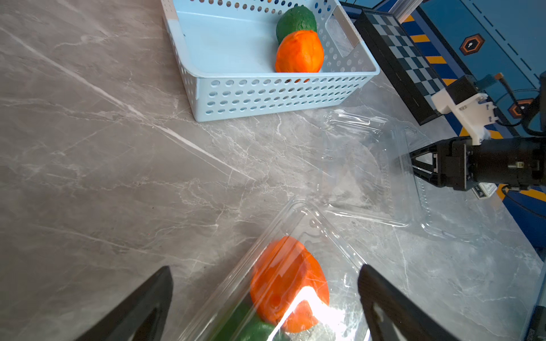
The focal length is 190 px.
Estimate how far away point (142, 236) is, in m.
0.178
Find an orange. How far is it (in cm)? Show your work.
Pixel: (300, 52)
Opposite edges: (277, 51), (323, 51)
Apparent size = 323 - 277 = 46 px
Physical size: about 7.0 cm
Depth = focal length * physical size / apparent size = 190 * 7.0 / 46 = 28.9 cm
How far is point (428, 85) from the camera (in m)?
0.480
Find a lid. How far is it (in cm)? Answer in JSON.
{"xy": [364, 187], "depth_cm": 31.2}
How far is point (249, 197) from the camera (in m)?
0.232
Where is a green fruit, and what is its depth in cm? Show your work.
Pixel: (298, 18)
Opposite edges: (276, 29), (314, 16)
Apparent size = sqrt((314 - 276)^2 + (29 - 16)^2) = 40 px
Physical size: about 6.6 cm
Depth = focal length * physical size / apparent size = 190 * 6.6 / 40 = 31.4 cm
